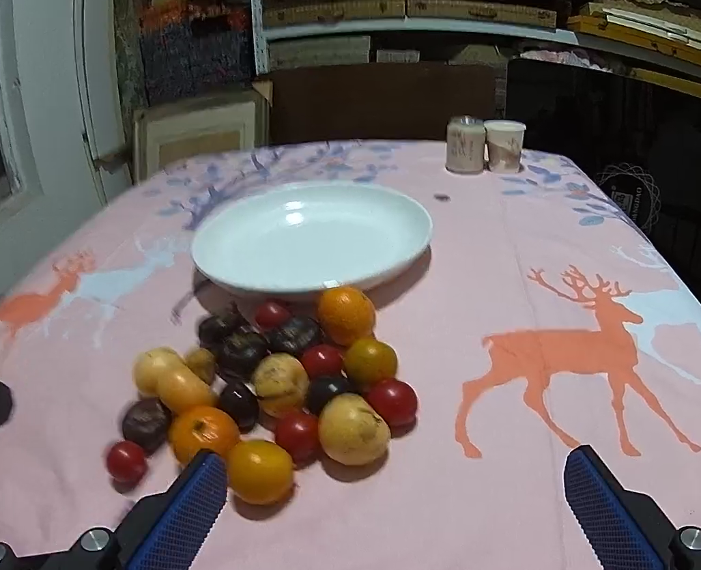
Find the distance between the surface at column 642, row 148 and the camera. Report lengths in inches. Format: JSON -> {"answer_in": 47.1}
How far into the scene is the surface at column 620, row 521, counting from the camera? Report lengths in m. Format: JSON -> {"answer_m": 0.063}
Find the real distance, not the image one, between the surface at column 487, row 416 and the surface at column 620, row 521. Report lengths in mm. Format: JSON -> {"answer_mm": 204}
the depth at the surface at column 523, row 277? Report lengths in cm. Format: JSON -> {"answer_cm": 39.7}
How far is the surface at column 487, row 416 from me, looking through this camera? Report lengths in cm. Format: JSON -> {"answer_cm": 26.0}
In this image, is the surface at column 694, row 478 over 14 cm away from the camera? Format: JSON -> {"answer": true}
